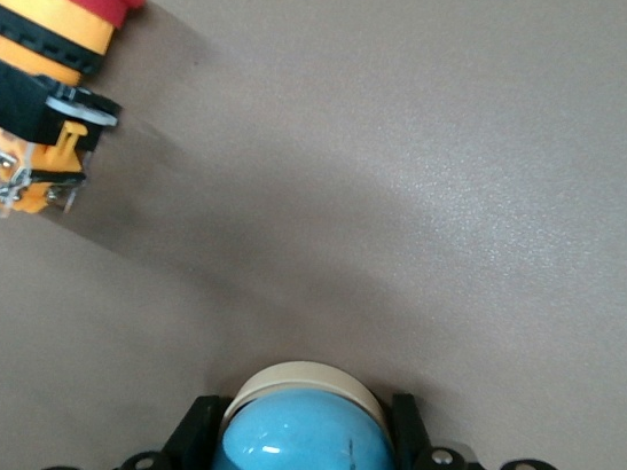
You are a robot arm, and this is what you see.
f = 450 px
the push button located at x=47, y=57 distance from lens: 0.125 meters
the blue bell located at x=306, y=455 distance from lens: 0.118 meters
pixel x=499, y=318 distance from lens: 0.143 meters
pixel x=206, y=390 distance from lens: 0.152 meters
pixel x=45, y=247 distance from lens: 0.154 meters
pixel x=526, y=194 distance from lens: 0.140 meters
